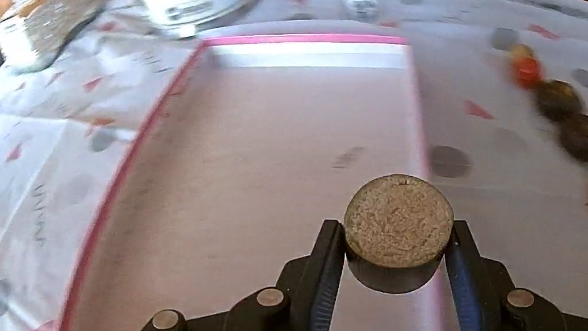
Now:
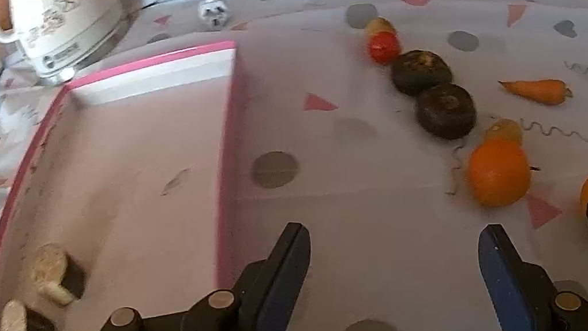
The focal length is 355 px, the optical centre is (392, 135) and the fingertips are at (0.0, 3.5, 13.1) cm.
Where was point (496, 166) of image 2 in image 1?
out of view
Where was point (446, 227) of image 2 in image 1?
[586, 230]
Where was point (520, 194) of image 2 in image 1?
out of view
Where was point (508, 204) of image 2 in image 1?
out of view
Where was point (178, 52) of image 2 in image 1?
[341, 35]
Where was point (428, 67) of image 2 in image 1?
[568, 97]
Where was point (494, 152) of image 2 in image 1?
out of view
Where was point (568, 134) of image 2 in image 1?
out of view
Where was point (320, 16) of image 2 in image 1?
[463, 31]
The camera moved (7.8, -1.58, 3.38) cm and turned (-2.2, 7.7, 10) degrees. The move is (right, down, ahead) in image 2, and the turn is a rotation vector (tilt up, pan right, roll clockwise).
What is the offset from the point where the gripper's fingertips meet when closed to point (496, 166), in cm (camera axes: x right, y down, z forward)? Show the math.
In image 1: out of view, so can't triangulate
Depth ≈ 18.5 cm
Right of the camera ≈ 5.6 cm
Down from the camera ≈ 1.7 cm
From the fingertips = (right, down, depth) - fingertips = (5.6, 1.7, 18.5) - (0.0, 3.5, 13.1) = (5.6, -1.8, 5.4) cm
Would the fingertips close on that exact spot? no
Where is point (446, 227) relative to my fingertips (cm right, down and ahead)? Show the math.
In image 1: (586, 230)
Lens distortion: too large to triangulate
Depth ≈ 18.8 cm
Right of the camera ≈ 3.0 cm
Down from the camera ≈ 5.0 cm
From the fingertips = (right, down, depth) - fingertips = (3.0, 5.0, 18.8) - (0.0, 3.5, 13.1) = (3.0, 1.5, 5.7) cm
Would the fingertips close on that exact spot? no
